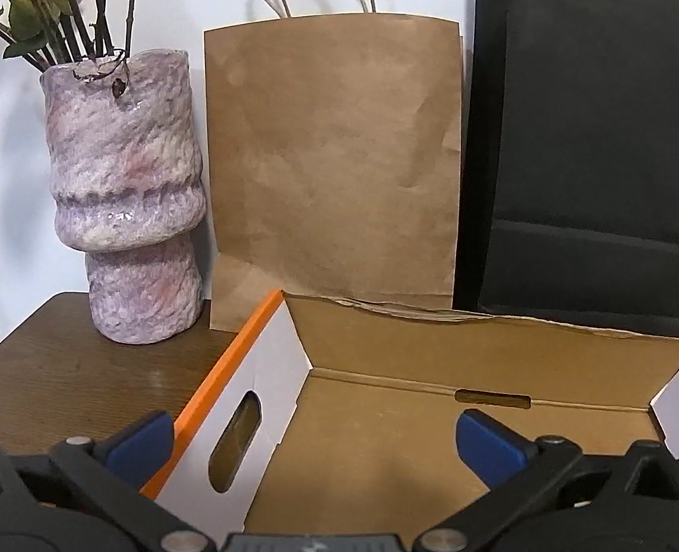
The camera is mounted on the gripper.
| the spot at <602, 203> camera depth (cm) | 27.3 |
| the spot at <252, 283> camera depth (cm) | 37.6 |
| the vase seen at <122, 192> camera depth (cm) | 29.1 |
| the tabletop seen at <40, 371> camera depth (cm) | 31.3 |
